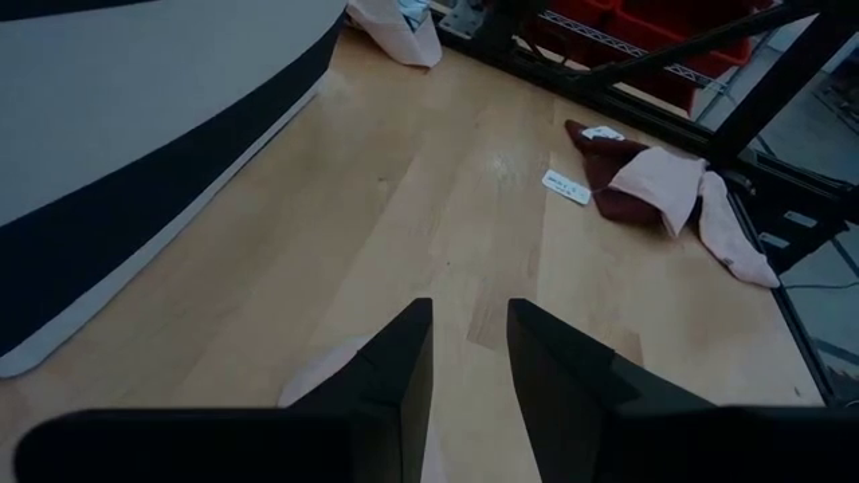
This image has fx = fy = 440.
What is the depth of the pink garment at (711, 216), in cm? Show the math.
Actual span ≈ 17.1 cm
Edges: (636, 157), (766, 259)
Span in the image = √((766 − 636)² + (259 − 157)²) = 165 px
Depth = focal length × actual span / span in the image = 440 × 17.1 / 165 = 45.6 cm
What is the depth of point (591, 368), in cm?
7.0
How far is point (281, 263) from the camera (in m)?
0.269
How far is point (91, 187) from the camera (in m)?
0.156
